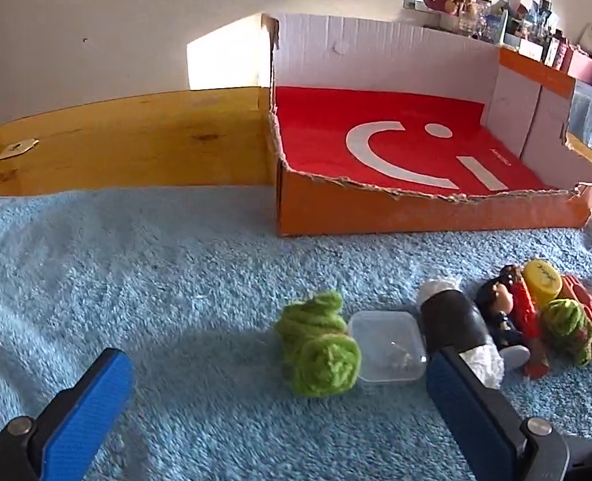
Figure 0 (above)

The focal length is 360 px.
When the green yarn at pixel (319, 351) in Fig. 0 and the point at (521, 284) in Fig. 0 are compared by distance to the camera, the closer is the green yarn at pixel (319, 351) in Fig. 0.
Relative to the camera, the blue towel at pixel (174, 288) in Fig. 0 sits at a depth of 7.1 in.
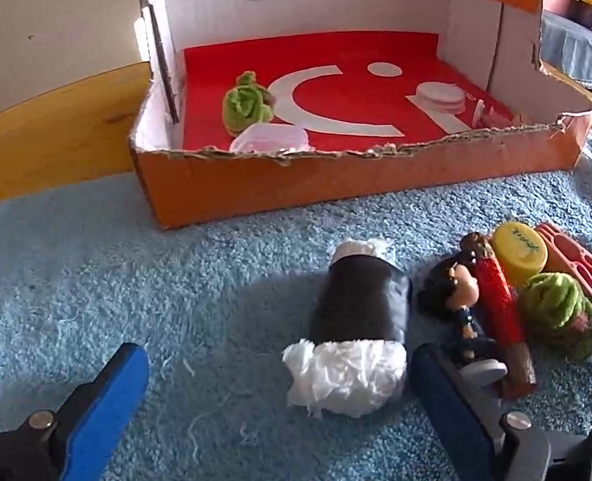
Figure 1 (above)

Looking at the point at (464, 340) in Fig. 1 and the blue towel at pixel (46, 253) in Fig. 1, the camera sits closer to the point at (464, 340) in Fig. 1.
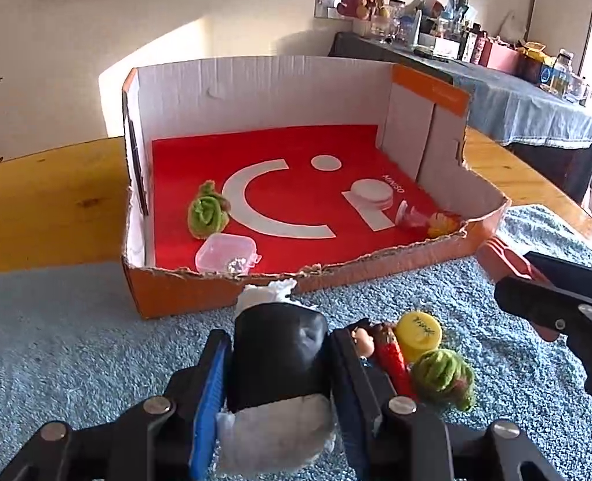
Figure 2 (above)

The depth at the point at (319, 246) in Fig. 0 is 8.2 in.
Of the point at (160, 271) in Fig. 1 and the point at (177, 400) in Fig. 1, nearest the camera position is the point at (177, 400) in Fig. 1.
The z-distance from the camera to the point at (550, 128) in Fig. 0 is 10.9 in.
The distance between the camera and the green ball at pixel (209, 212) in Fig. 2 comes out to 9.6 in.
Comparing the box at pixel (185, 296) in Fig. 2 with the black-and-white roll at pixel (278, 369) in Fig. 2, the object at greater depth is the box.
